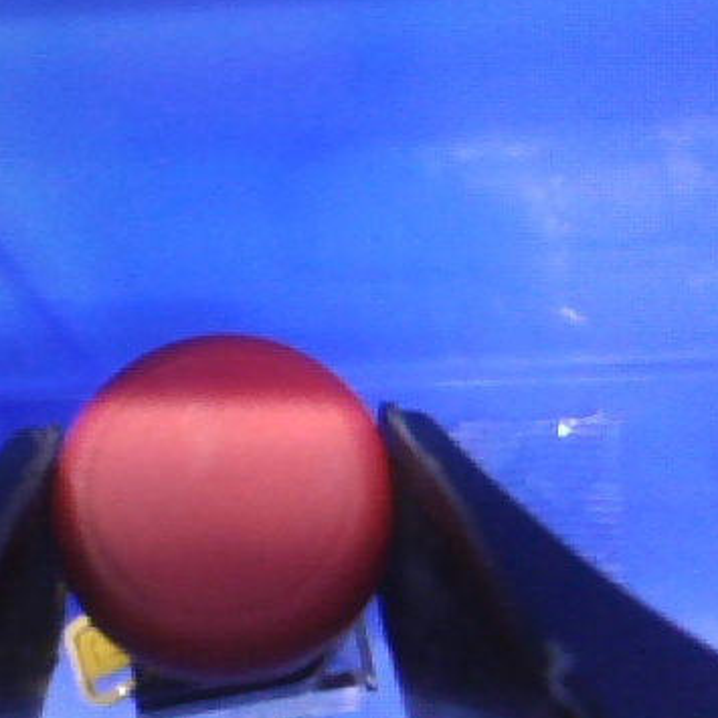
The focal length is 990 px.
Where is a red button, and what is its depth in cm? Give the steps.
Location: (223, 500)
Opposite edges: (221, 336), (221, 678)
Apparent span = 678 - 336 = 342 px
True span ~ 3.6 cm
Depth = focal length * true span / apparent span = 990 * 3.6 / 342 = 10.4 cm
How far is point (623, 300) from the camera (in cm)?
16.0
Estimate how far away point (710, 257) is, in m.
0.145
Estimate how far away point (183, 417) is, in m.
0.109
